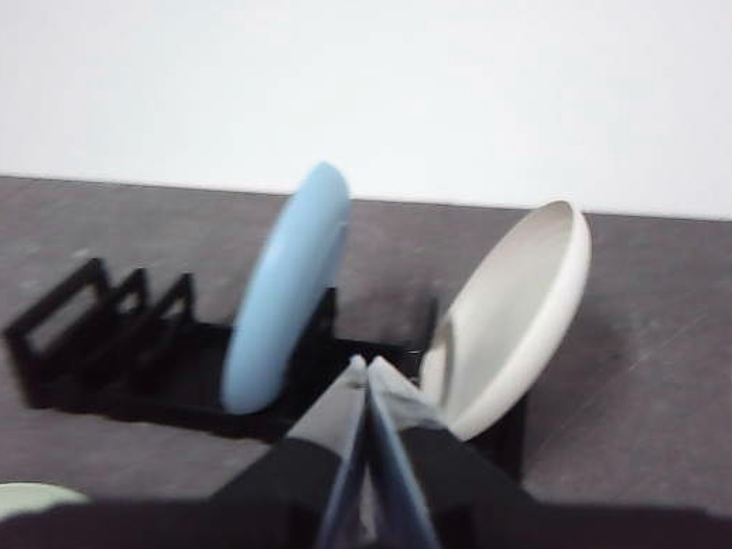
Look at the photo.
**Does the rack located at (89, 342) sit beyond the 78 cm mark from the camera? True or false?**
false

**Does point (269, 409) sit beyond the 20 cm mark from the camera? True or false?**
true

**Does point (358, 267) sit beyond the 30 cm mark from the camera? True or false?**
true

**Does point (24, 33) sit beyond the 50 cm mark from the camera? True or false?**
true

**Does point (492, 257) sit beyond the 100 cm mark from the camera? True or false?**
false

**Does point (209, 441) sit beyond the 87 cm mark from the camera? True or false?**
false

